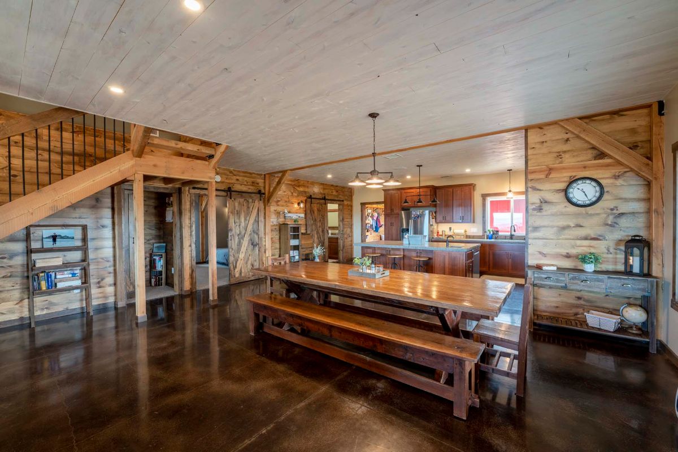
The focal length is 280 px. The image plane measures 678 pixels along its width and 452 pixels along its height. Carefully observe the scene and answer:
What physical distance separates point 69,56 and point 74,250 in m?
3.49

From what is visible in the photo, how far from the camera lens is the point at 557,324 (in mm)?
3662

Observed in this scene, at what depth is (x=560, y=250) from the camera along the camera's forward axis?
381 centimetres

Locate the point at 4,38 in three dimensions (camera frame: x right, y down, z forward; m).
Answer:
(-2.42, -1.36, 2.04)

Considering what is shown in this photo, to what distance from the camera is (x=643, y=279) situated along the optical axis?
10.2ft

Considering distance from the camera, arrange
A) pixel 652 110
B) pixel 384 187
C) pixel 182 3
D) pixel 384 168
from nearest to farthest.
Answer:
1. pixel 182 3
2. pixel 652 110
3. pixel 384 168
4. pixel 384 187

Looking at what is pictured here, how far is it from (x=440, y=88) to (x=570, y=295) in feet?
10.7

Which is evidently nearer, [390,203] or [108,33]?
[108,33]

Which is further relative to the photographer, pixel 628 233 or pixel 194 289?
pixel 194 289

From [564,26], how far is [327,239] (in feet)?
26.5

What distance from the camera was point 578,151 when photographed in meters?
3.65

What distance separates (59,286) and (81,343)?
1471mm

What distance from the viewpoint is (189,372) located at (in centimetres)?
281

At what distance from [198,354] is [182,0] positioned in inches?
128

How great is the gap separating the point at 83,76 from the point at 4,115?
2.56 metres

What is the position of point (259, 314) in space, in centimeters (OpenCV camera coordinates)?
(-105, 117, 370)

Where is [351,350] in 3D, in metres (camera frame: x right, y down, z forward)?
(0.15, 1.43, 3.22)

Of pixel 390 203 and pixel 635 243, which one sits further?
pixel 390 203

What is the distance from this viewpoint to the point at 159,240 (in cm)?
646

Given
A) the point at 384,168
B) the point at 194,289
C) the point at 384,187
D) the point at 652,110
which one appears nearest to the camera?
the point at 652,110

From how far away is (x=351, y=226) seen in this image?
34.8 ft

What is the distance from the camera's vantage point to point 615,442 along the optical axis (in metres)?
1.87

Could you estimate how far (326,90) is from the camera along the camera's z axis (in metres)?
2.85
